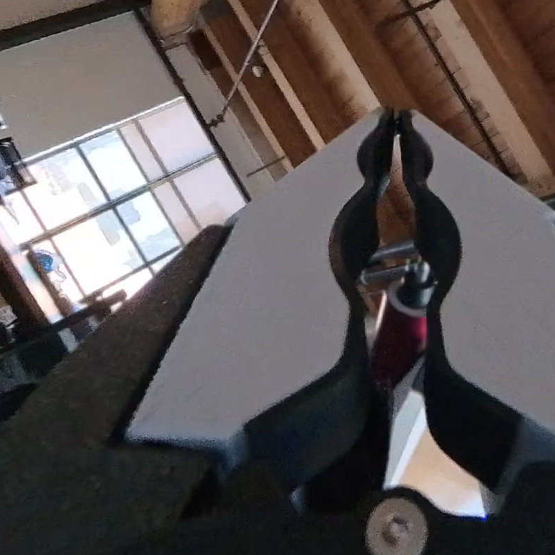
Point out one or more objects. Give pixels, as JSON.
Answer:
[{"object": "bright window", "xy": [98, 193]}]

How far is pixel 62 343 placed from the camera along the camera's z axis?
228.2 cm

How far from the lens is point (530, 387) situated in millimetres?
67

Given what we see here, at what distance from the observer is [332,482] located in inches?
8.28

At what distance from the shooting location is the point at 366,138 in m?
0.114

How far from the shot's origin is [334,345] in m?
0.077

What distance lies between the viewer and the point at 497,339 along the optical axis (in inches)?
2.87
